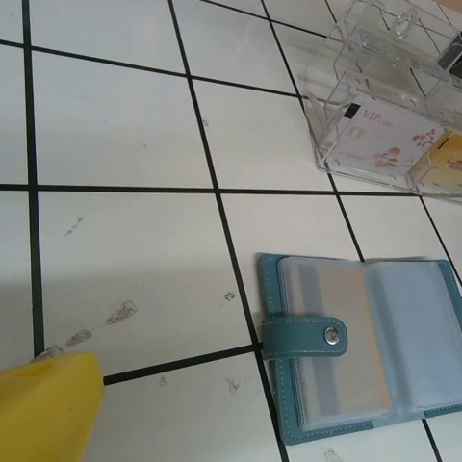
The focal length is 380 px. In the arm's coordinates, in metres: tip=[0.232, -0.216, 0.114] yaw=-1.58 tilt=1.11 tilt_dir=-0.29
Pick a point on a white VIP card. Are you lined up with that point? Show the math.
White VIP card: pixel (391, 135)
Going straight down, the gripper lands at: (174, 419)
Offset right in the image: about 0.130 m
Offset up in the image: about 0.212 m
Image right, in the arm's axes = (cos(yaw), sin(yaw)) = (cos(-1.58), sin(-1.58)) = (-0.009, -1.000)
Image up, in the arm's axes = (-sin(yaw), cos(yaw)) = (1.000, -0.009)
Move = offset right * image right + offset up * image up = 0.130 * (-0.009, -1.000) + 0.212 * (1.000, -0.009) = (0.211, -0.132) m
Goal = tip + move = (0.232, -0.216) + (0.211, -0.132) = (0.443, -0.348) m
Distance to move = sqrt(0.211^2 + (-0.132)^2) = 0.249 m
Lined up (within 0.02 m)? 0.249 >= 0.02, so no
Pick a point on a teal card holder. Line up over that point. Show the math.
Teal card holder: pixel (367, 347)
Going straight down, the gripper lands at: (174, 419)
Offset right in the image: about 0.106 m
Offset up in the image: about 0.045 m
Image right, in the arm's axes = (cos(yaw), sin(yaw)) = (cos(-1.58), sin(-1.58)) = (-0.009, -1.000)
Image up, in the arm's axes = (-sin(yaw), cos(yaw)) = (1.000, -0.009)
Move = offset right * image right + offset up * image up = 0.106 * (-0.009, -1.000) + 0.045 * (1.000, -0.009) = (0.044, -0.106) m
Goal = tip + move = (0.232, -0.216) + (0.044, -0.106) = (0.276, -0.322) m
Distance to move = sqrt(0.044^2 + (-0.106)^2) = 0.115 m
Lined up to begin with (within 0.02 m)? 0.115 >= 0.02, so no
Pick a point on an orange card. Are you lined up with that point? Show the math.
Orange card: pixel (458, 159)
Going straight down, the gripper lands at: (174, 419)
Offset right in the image: about 0.210 m
Offset up in the image: about 0.221 m
Image right, in the arm's axes = (cos(yaw), sin(yaw)) = (cos(-1.58), sin(-1.58)) = (-0.009, -1.000)
Image up, in the arm's axes = (-sin(yaw), cos(yaw)) = (1.000, -0.009)
Move = offset right * image right + offset up * image up = 0.210 * (-0.009, -1.000) + 0.221 * (1.000, -0.009) = (0.219, -0.212) m
Goal = tip + move = (0.232, -0.216) + (0.219, -0.212) = (0.451, -0.428) m
Distance to move = sqrt(0.219^2 + (-0.212)^2) = 0.305 m
Lined up (within 0.02 m)? 0.305 >= 0.02, so no
